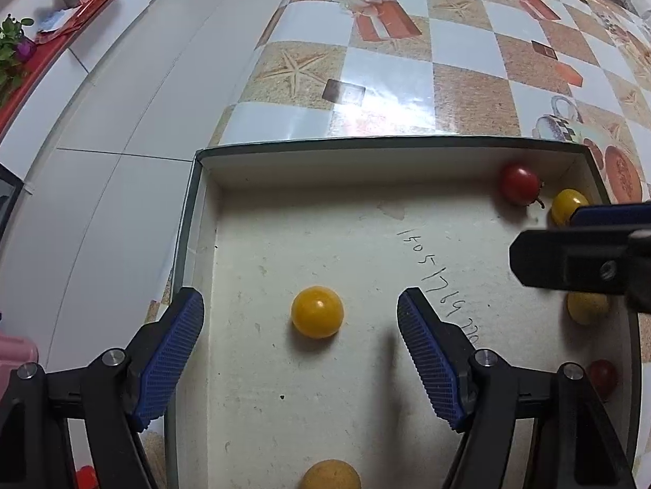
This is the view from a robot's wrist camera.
[request] To move the shallow tray located at (x=202, y=215) onto the spot where the yellow tomato located at (x=316, y=312) is, which way and how far in camera left/right, up/down and forward/back?
[reply] right: 0.05 meters, then down: 0.04 meters, then back: 0.02 meters
[request] Can you tell me if the yellow tomato located at (x=316, y=312) is narrow enough for a gripper that opens to 0.04 meters? Reply YES or NO.
[reply] YES
